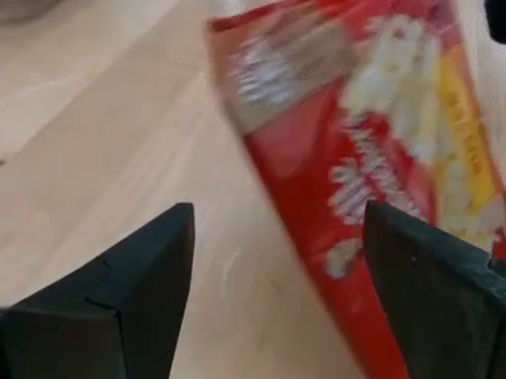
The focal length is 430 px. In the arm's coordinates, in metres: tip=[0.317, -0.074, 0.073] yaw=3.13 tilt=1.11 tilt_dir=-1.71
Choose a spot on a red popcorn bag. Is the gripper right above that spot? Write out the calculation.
Red popcorn bag: pixel (345, 82)
Where the gripper would land: (213, 343)
Error right in the picture: about 0.020 m
Error up in the picture: about 0.050 m
Picture right, in the arm's axes = (cos(yaw), sin(yaw)) = (cos(3.13), sin(3.13)) = (-1.000, 0.012)
Picture up, in the arm's axes = (-sin(yaw), cos(yaw)) = (-0.012, -1.000)
Move = error right * picture right + error up * picture up = 0.020 * (-1.000, 0.012) + 0.050 * (-0.012, -1.000) = (-0.021, -0.050) m
Goal = tip + move = (0.317, -0.074) + (-0.021, -0.050) = (0.296, -0.124) m
Length of the move = sqrt((-0.021)^2 + (-0.050)^2) = 0.054 m
Lined up (within 0.02 m)? 0.054 >= 0.02, so no
